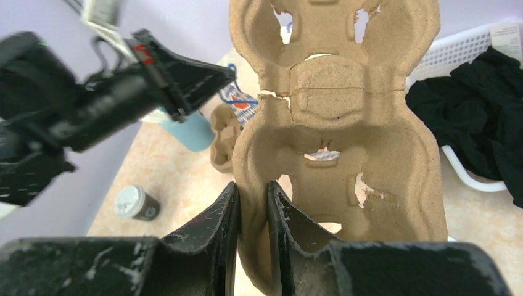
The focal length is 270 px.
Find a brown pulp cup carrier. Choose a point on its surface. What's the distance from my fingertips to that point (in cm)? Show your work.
Where the fingertips would meet: pixel (254, 186), depth ~ 14.9 cm
Brown pulp cup carrier: pixel (347, 115), depth ~ 13.4 cm
Forward = object depth - fingertip depth = 13.4 - 14.9 = -1.5 cm
Right of the fingertips ~ 4.7 cm
Down from the fingertips ~ -3.8 cm
Total distance = sqrt(forward**2 + right**2 + down**2) = sqrt((-1.5)**2 + 4.7**2 + (-3.8)**2) = 6.2 cm
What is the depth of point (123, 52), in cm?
26.1
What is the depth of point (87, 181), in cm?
86.9
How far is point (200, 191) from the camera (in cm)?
74.5
